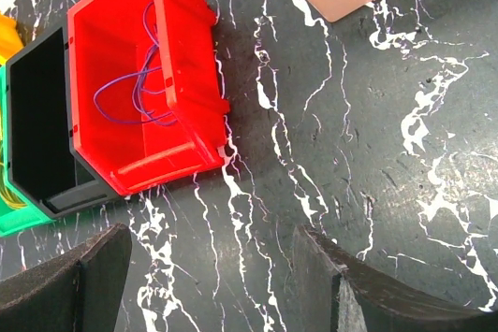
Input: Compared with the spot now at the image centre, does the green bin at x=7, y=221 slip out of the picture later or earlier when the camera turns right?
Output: earlier
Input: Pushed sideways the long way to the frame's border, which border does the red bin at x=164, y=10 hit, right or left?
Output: right
